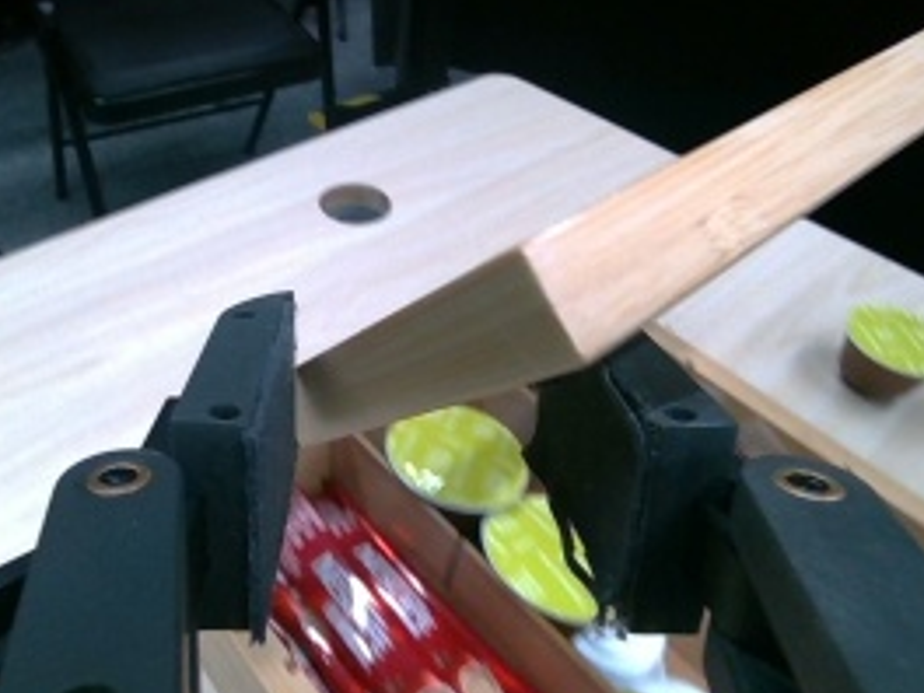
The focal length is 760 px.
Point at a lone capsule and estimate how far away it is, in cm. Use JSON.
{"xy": [897, 344], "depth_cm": 40.2}
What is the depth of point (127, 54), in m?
1.15
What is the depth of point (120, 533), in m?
0.06
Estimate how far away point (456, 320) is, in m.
0.08
